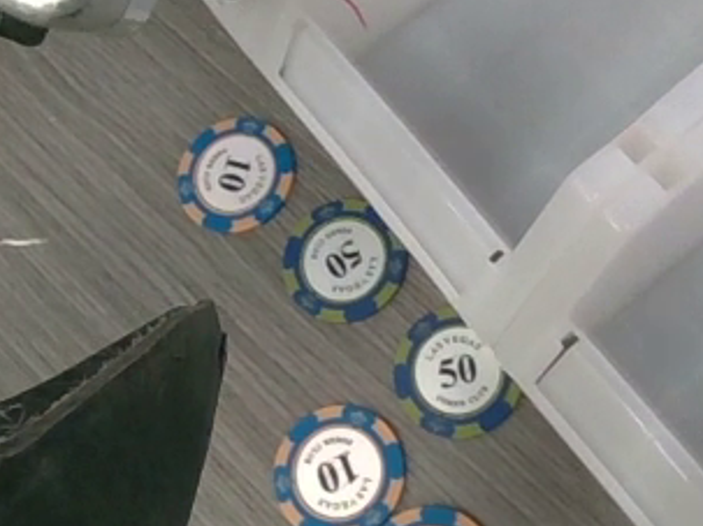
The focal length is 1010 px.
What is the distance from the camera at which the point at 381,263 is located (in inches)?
12.49

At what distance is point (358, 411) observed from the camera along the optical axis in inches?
12.09

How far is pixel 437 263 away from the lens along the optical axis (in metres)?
0.28

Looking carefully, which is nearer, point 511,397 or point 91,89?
point 511,397

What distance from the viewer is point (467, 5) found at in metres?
0.33

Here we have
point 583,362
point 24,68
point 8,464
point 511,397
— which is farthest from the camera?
point 24,68

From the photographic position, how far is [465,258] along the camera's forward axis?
0.27 meters

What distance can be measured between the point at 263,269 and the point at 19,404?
0.22 m

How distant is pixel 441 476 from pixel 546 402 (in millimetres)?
52

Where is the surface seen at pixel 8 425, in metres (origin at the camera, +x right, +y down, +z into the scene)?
(-0.033, 0.016, 0.104)

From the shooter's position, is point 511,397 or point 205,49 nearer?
point 511,397

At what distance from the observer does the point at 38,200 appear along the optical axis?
0.36 metres

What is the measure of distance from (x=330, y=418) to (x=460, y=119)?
10.3 centimetres

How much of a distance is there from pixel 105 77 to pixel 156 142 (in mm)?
34

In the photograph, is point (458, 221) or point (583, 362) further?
point (458, 221)

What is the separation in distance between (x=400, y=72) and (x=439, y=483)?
0.13 meters

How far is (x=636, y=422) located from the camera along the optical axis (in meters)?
0.24

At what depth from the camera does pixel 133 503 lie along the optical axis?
0.399 feet

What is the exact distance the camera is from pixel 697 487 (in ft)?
0.78

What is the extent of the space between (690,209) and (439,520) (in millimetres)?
118

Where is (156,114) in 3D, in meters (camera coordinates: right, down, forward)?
(-0.066, -0.051, 0.355)

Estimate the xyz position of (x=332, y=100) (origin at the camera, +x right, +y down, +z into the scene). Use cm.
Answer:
(-0.5, -4.7, 29.5)

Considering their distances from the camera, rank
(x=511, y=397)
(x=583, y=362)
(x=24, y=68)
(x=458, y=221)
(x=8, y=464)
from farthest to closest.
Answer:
1. (x=24, y=68)
2. (x=511, y=397)
3. (x=458, y=221)
4. (x=583, y=362)
5. (x=8, y=464)
